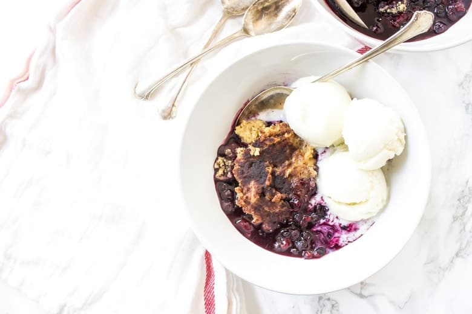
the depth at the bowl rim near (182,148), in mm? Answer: around 619 mm
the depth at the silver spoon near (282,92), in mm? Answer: around 645 mm
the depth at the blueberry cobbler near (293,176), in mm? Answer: around 633 mm
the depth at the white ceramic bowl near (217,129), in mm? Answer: around 644 mm
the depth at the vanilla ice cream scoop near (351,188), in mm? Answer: around 615 mm
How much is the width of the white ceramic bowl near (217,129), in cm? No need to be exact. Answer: around 22 cm
